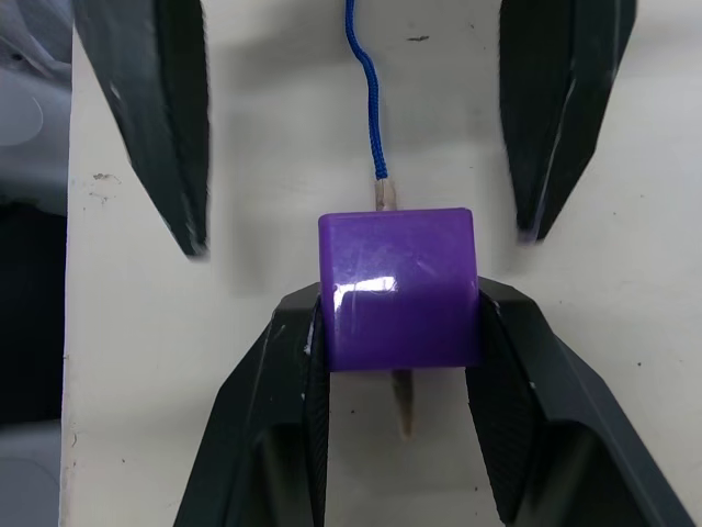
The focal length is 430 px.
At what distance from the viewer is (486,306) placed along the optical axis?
0.08m

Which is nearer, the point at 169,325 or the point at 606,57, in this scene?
the point at 606,57

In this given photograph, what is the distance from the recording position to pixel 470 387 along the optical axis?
8.6 centimetres

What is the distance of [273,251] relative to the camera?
0.11 metres

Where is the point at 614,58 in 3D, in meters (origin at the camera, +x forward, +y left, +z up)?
(0.069, -0.043, 0.033)

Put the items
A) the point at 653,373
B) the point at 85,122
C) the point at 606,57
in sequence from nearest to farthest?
the point at 606,57 < the point at 653,373 < the point at 85,122

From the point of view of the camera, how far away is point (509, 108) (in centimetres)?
8.9

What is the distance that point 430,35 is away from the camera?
0.12m

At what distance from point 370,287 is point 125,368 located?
6.5cm

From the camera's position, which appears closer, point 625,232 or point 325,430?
point 325,430

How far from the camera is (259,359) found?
0.07 metres

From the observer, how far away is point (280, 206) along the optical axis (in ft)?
0.36

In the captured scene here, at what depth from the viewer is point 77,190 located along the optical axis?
0.381 ft

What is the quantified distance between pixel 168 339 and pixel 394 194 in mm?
66

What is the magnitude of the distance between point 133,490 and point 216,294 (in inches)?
1.82

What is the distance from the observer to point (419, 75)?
120 millimetres

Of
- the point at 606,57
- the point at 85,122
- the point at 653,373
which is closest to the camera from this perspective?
the point at 606,57

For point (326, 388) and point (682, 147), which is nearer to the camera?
point (326, 388)

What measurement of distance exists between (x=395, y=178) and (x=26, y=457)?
238 mm

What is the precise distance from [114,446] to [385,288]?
7.3 cm

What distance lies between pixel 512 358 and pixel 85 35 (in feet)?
0.27

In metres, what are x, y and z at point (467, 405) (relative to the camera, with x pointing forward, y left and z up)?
(0.089, -0.024, -0.030)

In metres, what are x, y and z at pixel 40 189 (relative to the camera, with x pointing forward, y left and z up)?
(0.290, 0.212, 0.048)
